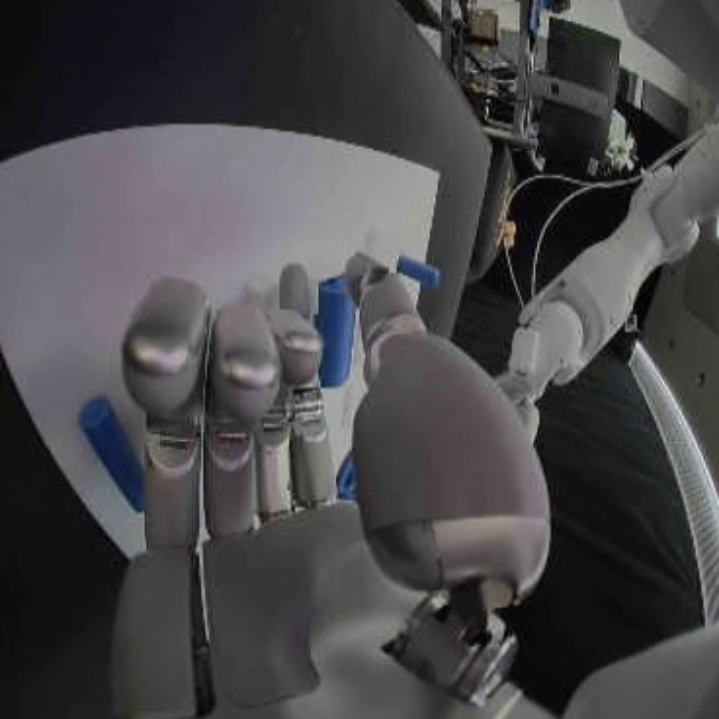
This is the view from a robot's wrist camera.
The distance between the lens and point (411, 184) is 23.7 centimeters.
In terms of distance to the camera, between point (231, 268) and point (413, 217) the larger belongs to point (413, 217).
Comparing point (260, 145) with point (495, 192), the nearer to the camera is point (260, 145).
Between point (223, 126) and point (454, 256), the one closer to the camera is point (223, 126).
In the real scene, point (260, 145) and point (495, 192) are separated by 144.0 centimeters, point to point.
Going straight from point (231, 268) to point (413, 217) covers 20.9 centimeters.
